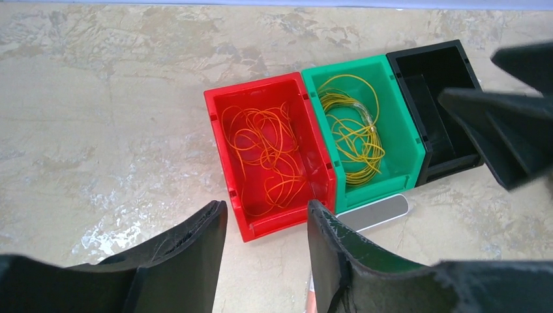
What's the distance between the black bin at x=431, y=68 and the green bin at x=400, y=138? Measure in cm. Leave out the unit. 15.9
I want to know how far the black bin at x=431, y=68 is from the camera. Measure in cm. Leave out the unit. 44.1
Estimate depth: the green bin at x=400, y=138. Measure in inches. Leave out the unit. 14.6
